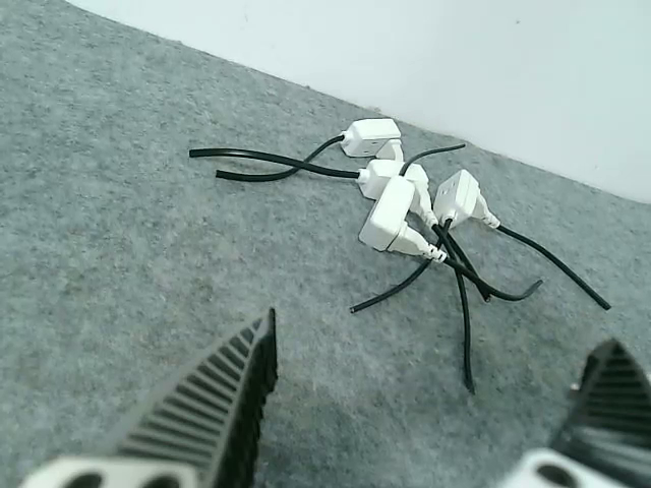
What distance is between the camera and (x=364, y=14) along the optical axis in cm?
40.6

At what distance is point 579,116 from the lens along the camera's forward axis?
516 millimetres

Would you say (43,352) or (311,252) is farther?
(311,252)

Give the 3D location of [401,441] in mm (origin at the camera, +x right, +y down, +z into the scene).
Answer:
(39, 98, 229)

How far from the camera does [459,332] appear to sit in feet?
0.986

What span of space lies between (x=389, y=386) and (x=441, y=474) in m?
0.048

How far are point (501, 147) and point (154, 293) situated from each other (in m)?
0.445

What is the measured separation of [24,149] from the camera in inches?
9.85

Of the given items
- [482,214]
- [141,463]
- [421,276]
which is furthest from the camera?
[482,214]

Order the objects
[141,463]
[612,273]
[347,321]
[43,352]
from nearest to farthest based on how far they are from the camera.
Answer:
1. [141,463]
2. [43,352]
3. [347,321]
4. [612,273]

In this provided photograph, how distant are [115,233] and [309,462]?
0.149m

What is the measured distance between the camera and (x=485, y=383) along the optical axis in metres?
0.280

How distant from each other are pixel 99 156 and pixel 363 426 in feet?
0.697

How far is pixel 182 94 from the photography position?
13.79 inches

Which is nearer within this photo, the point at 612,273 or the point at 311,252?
the point at 311,252

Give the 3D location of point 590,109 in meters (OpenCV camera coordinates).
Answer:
(0.297, -0.151, 0.511)

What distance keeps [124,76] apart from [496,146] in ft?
1.306

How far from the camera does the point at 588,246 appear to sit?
474 mm

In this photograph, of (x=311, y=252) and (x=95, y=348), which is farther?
(x=311, y=252)

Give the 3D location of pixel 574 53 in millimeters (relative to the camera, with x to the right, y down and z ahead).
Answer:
(251, -192, 460)

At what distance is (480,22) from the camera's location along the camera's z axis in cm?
42.5

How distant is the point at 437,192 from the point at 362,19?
16.9cm

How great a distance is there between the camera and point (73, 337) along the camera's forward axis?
7.68 inches
